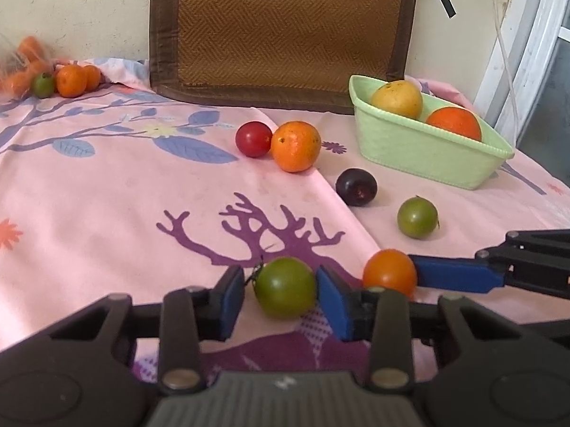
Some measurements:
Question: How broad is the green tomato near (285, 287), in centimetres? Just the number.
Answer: 2.7

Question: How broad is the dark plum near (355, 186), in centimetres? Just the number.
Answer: 2.9

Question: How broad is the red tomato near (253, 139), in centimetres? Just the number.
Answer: 2.9

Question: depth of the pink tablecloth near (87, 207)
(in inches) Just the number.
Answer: 7.3

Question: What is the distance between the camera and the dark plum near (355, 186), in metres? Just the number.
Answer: 0.241

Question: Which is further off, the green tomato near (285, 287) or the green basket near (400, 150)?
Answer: green basket

